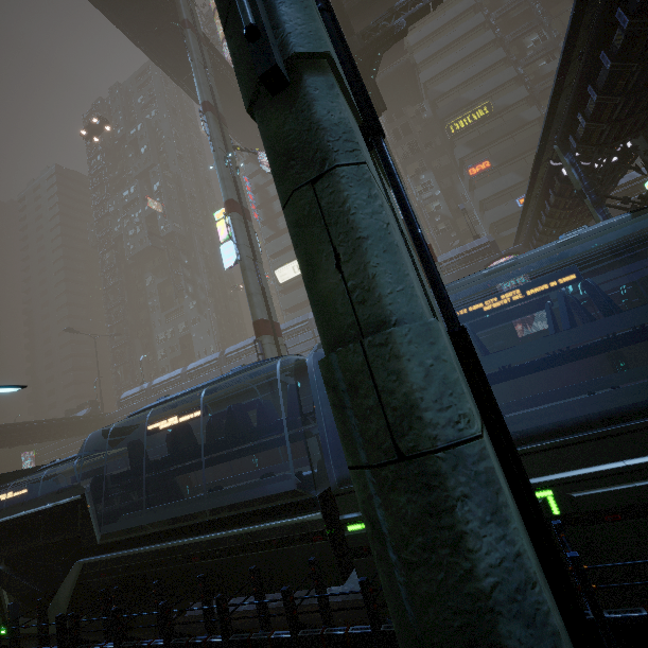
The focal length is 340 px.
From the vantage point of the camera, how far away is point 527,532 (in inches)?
85.9

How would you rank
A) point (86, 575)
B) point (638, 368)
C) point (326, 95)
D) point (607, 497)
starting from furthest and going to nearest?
point (86, 575)
point (638, 368)
point (607, 497)
point (326, 95)

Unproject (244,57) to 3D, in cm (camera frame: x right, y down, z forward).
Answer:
(-61, -204, 259)

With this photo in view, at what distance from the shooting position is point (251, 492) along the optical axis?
6.55 meters

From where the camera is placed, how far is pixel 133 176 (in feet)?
230

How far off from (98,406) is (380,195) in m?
59.9

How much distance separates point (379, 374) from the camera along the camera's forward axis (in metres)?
1.81

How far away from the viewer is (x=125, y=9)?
29681 mm

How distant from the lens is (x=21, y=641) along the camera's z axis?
31.8 feet

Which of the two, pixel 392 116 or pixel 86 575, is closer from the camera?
pixel 86 575

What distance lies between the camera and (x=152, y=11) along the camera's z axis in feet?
99.4

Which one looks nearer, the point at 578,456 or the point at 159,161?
the point at 578,456

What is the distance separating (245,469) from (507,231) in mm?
37465

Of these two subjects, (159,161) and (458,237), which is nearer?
(458,237)

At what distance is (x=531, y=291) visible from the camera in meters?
5.33

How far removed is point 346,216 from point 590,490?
5204mm

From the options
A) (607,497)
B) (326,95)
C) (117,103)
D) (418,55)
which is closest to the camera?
(326,95)

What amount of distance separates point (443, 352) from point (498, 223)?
136 feet

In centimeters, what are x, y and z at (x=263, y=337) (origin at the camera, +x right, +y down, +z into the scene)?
(-369, 84, 2082)

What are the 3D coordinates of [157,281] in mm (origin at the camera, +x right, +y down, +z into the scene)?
(-31692, -8085, 65045)

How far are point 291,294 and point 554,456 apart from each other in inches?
1790

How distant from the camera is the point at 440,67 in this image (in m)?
41.9

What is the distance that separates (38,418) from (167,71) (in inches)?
3004
